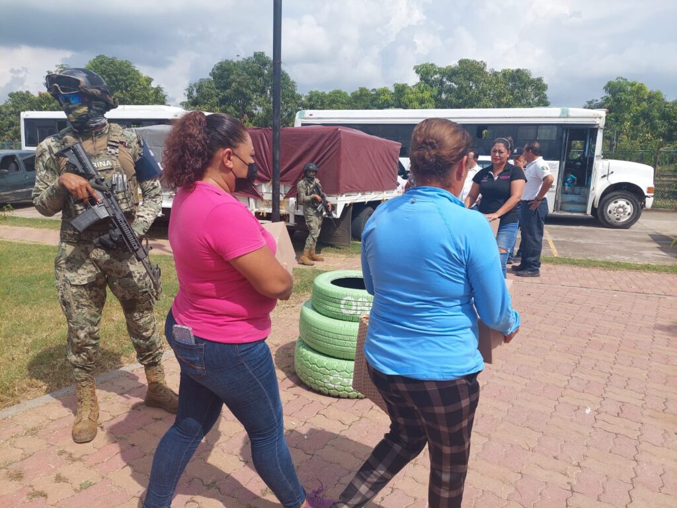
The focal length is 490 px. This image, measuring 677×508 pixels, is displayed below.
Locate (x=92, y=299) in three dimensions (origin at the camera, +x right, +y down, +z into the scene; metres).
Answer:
(-1.47, 0.28, 2.94)

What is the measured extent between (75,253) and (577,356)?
4.16m

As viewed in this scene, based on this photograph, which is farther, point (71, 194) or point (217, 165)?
point (71, 194)

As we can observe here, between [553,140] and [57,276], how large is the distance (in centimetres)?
1388

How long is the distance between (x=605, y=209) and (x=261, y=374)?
14.6m

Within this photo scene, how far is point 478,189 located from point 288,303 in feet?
8.43

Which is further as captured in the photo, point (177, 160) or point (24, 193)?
point (24, 193)

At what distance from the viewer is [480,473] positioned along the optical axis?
274 cm

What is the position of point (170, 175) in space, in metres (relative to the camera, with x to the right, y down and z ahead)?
(-0.62, -0.29, 1.81)

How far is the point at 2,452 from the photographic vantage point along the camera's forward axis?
2.79 m

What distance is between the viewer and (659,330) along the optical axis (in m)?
5.27

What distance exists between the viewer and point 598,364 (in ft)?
14.1

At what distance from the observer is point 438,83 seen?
36031 millimetres

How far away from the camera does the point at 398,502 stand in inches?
97.9

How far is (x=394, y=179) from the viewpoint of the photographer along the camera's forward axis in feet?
39.4

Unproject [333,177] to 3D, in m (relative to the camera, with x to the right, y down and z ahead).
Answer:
(-0.09, -1.42, 9.14)

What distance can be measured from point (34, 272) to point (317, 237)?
432cm

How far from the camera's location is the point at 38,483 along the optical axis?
254 centimetres

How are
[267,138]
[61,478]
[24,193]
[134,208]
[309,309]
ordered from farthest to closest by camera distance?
1. [24,193]
2. [267,138]
3. [309,309]
4. [134,208]
5. [61,478]

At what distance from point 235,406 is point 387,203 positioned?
975mm

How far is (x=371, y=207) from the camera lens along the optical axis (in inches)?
427

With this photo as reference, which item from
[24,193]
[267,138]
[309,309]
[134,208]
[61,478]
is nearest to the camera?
[61,478]

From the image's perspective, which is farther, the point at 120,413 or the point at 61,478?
the point at 120,413
